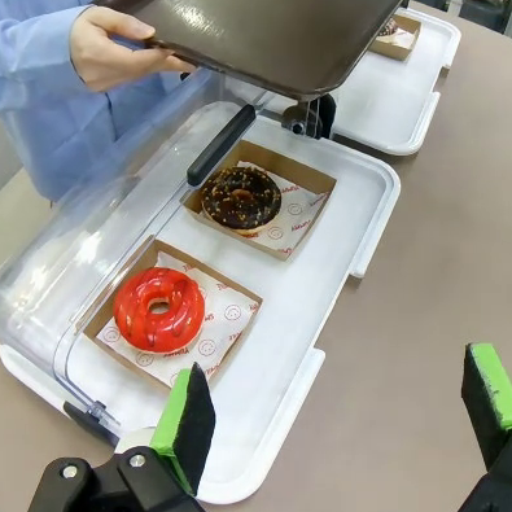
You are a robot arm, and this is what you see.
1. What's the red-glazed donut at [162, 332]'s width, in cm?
8.9 cm
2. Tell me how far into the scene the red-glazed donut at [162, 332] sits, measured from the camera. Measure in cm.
42.5 cm
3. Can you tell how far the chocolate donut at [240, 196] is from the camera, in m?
0.545 m
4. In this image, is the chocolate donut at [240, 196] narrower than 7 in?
yes
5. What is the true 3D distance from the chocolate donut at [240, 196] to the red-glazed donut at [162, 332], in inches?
7.5 in
